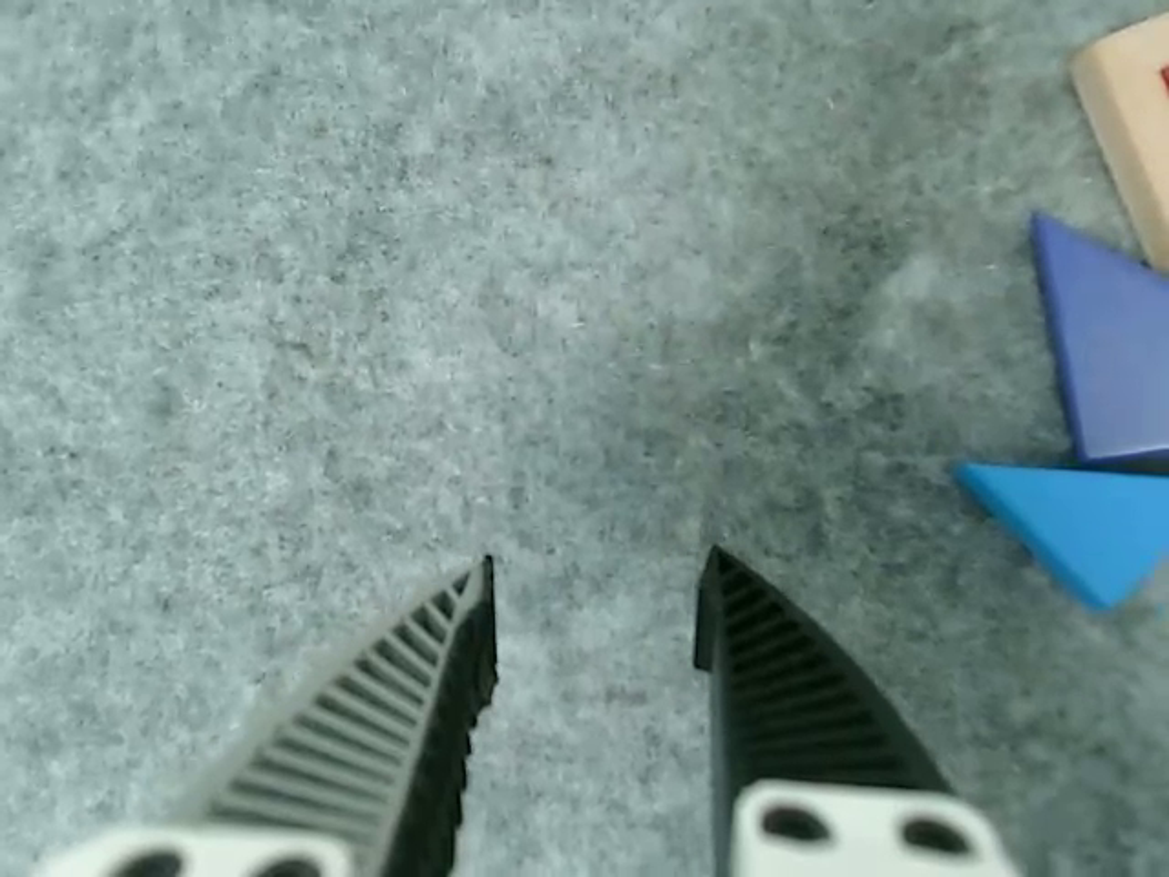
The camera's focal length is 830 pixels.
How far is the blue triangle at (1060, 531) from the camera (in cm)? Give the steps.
True size ~ 1.7 cm
Endpoints: (1058, 579), (1064, 468)
Size in pixels = sqrt((1064 - 1058)**2 + (579 - 468)**2) = 111 px
Depth = focal length * true size / size in pixels = 830 * 1.7 / 111 = 12.7 cm
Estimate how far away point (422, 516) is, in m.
0.15
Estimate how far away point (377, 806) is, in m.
0.08
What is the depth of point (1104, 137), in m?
0.14
